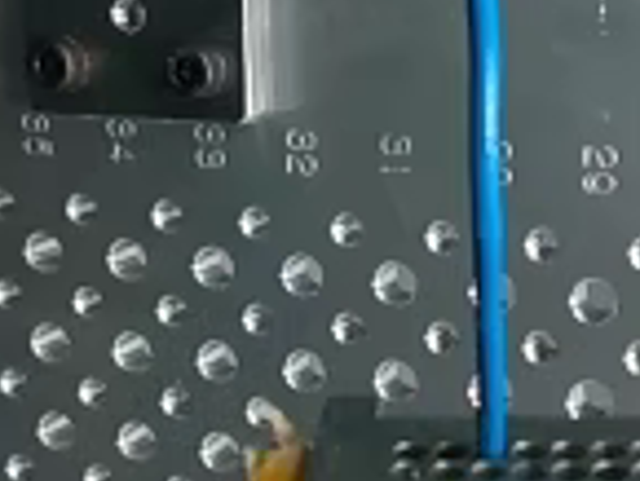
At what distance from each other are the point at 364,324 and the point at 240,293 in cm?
2.7

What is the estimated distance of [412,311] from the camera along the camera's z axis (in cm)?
25.9

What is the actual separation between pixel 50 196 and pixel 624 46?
12.6 cm

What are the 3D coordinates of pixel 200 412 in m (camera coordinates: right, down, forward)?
(-0.025, 0.036, 0.284)

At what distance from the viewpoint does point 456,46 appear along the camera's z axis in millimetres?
245

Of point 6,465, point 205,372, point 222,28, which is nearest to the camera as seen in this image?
point 222,28

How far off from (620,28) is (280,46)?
67mm

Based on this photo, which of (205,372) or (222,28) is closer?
(222,28)

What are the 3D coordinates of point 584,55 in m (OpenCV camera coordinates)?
(0.047, -0.033, 0.236)

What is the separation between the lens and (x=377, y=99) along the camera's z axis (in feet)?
0.834

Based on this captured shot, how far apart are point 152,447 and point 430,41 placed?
4.34 inches

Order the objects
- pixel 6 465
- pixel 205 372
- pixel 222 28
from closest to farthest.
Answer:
1. pixel 222 28
2. pixel 205 372
3. pixel 6 465

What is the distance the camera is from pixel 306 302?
0.882ft

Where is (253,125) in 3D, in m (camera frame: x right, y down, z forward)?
(-0.013, -0.022, 0.266)

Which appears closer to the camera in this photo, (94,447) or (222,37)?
(222,37)

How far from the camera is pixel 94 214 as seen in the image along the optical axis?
28.7 centimetres

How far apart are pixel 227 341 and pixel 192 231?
0.078 ft

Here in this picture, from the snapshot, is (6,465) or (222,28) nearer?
(222,28)

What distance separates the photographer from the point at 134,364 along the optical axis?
29.1 cm

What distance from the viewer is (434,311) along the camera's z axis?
0.843 feet

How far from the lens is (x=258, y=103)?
262mm

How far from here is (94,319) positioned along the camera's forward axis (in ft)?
0.954

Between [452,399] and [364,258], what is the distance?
33 millimetres
